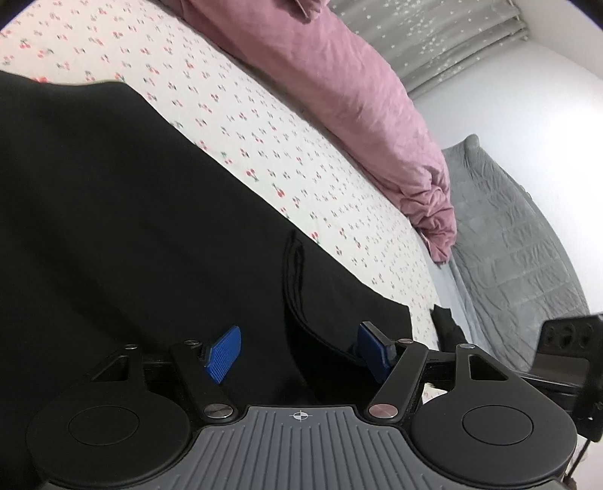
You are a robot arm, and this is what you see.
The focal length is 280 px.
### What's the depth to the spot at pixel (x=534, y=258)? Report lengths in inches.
42.7 inches or so.

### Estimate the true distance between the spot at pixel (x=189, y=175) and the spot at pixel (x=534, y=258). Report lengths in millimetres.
I'd say 1549 millimetres.

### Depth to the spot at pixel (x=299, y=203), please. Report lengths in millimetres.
It's roughly 320 millimetres from the lens.

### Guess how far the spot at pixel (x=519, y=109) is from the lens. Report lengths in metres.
Depth: 1.462 metres.

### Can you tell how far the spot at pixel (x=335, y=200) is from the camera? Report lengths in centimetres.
It's roughly 42.9 centimetres from the lens.

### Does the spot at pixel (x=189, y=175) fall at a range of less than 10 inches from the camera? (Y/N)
Y

